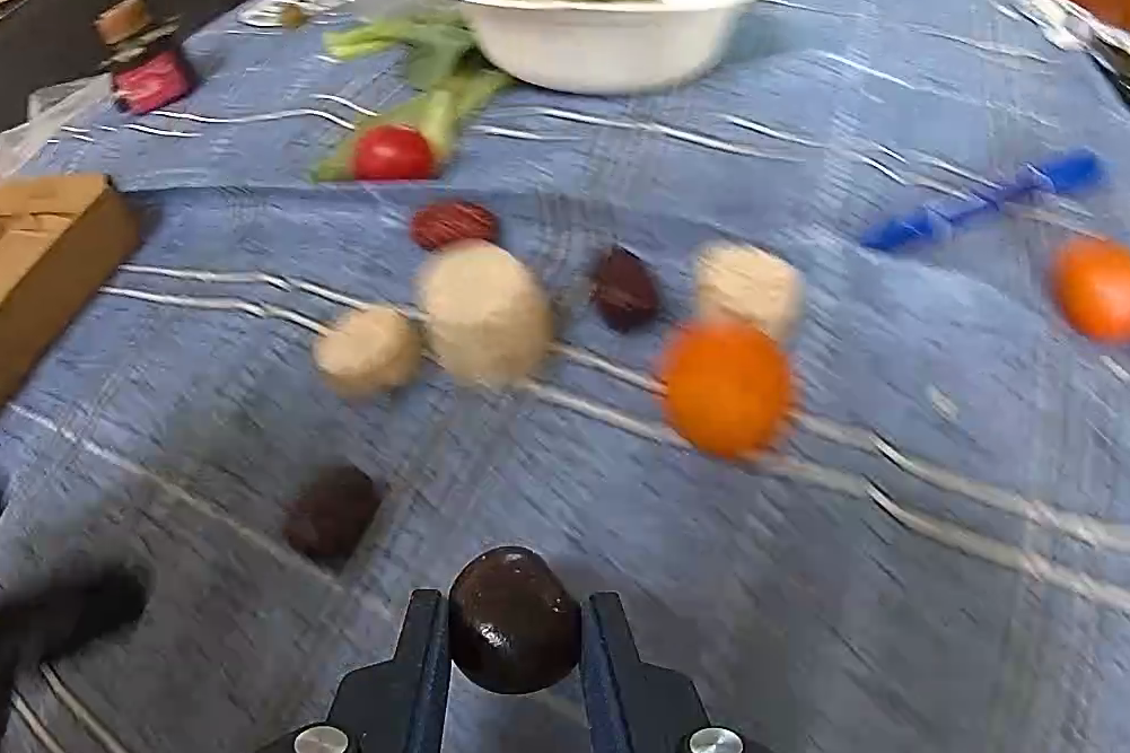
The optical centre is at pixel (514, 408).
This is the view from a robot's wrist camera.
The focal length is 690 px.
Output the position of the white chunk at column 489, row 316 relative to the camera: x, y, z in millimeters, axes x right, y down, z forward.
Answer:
(-4, -28, 169)
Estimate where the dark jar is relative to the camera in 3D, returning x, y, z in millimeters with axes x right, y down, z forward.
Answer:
(-253, -256, 400)
